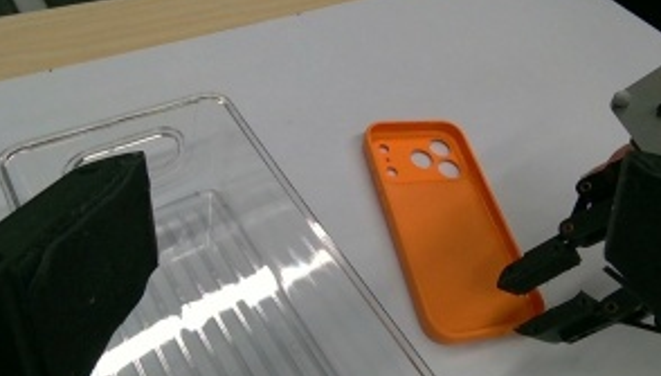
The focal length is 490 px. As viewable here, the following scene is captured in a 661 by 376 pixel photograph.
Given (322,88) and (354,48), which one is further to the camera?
(354,48)

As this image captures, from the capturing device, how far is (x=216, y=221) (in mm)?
280

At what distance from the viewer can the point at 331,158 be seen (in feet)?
1.074

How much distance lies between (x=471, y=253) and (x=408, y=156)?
80mm

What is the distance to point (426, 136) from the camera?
352 mm

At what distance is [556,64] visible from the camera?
0.454 meters

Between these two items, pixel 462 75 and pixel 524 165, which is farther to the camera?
pixel 462 75

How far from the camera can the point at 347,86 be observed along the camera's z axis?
1.233 ft

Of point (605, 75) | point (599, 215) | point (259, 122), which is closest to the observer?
point (599, 215)

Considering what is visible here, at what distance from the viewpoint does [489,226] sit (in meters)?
0.315

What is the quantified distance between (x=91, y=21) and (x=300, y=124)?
0.201m

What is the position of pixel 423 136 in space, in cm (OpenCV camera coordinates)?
(6.8, -3.8, 35.2)

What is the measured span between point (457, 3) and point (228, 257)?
366mm

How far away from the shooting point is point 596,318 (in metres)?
0.221

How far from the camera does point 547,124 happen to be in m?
0.395

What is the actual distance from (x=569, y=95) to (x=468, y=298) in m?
0.248

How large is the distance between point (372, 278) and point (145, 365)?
4.82 inches

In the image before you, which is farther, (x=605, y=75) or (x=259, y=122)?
(x=605, y=75)

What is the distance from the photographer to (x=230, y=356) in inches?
9.27

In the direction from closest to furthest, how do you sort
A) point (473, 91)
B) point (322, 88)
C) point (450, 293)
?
point (450, 293) < point (322, 88) < point (473, 91)

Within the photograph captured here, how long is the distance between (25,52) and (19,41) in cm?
1.5

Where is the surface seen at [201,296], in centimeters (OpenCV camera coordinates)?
(-6.5, 5.4, 25.1)

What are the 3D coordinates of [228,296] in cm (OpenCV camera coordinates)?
(-5.2, 5.5, 25.4)
